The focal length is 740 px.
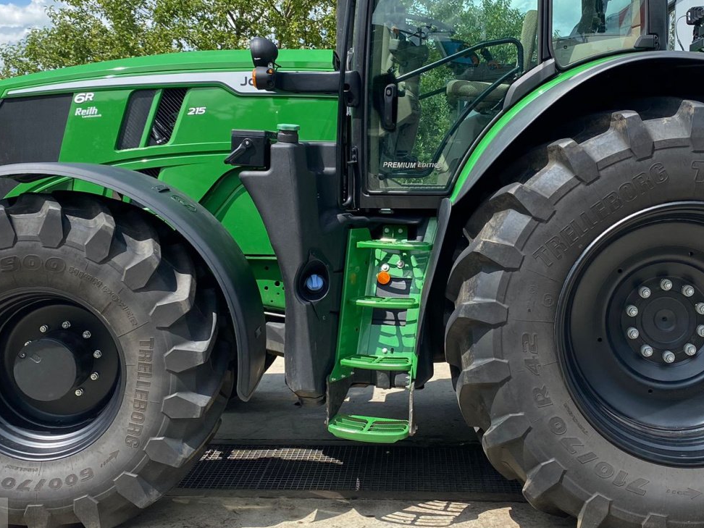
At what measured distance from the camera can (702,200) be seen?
2533mm

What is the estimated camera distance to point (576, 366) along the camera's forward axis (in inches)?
108

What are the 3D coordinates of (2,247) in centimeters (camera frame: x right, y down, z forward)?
(-128, -7, 286)

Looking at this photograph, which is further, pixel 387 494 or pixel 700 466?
pixel 387 494

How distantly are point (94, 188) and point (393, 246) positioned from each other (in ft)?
3.97

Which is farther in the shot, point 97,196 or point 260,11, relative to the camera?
point 260,11

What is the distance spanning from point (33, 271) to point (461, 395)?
164 centimetres

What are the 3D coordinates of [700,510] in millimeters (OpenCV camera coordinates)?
(1201, 848, 2543)

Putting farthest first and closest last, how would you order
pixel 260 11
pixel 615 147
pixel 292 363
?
1. pixel 260 11
2. pixel 292 363
3. pixel 615 147

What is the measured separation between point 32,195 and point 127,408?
0.90 metres

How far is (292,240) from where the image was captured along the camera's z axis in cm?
300

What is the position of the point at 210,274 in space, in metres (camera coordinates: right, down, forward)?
(-0.56, 0.04, 3.01)

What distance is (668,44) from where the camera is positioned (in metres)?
3.12

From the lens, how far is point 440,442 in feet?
12.4

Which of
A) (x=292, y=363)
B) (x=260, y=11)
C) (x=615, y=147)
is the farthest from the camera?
(x=260, y=11)

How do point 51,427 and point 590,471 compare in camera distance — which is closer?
point 590,471

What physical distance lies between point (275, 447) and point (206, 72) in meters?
1.86

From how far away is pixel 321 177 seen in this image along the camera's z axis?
3180 millimetres

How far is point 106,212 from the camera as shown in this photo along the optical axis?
2912 millimetres

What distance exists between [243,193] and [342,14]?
37.1 inches

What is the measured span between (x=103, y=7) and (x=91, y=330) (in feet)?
31.4

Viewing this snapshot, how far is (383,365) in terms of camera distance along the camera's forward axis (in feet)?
9.45

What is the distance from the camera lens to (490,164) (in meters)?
2.64
